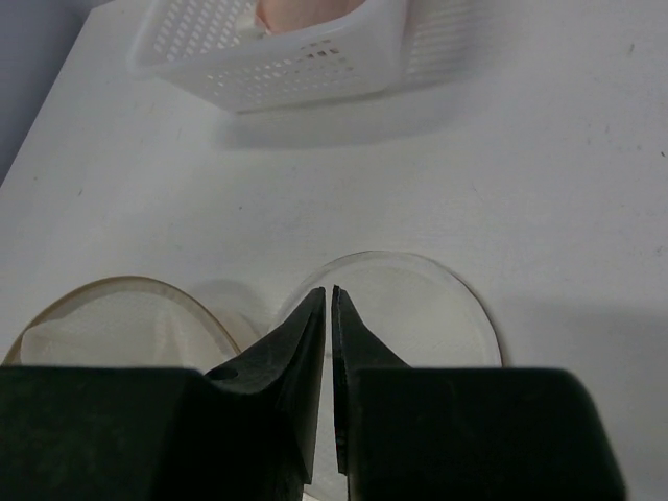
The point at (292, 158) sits 38.5 centimetres from the camera.
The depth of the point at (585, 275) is 24.5 centimetres.
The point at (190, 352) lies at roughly 28.5 centimetres from the camera.
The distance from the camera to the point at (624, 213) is 24.8 centimetres.
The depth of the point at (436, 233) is 29.6 centimetres.
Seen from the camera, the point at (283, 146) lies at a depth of 39.7 centimetres.
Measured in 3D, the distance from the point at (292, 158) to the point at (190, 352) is 19.6 centimetres.
